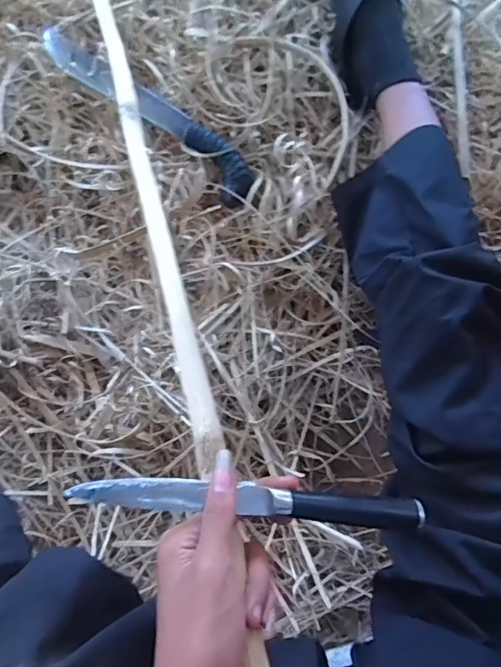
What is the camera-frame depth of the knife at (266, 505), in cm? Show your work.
Edge pixels: (76, 485), (425, 514)
Actual size across the line of sight ≈ 22.2 cm
Apparent size = √((425 - 76)² + (514 - 485)²) = 350 px
Focal length ≈ 490 px
Depth = focal length · actual size / apparent size = 490 · 22.2 / 350 = 31.1 cm
